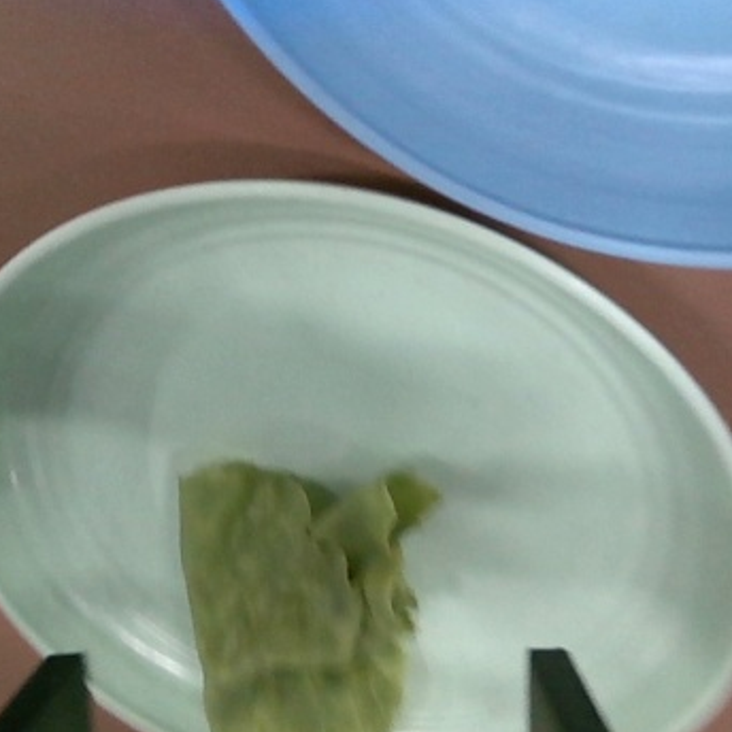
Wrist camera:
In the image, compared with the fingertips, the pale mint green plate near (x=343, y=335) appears higher.
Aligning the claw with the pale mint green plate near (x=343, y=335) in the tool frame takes 6 mm right and 65 mm up.
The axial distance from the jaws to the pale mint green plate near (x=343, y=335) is 28 mm.
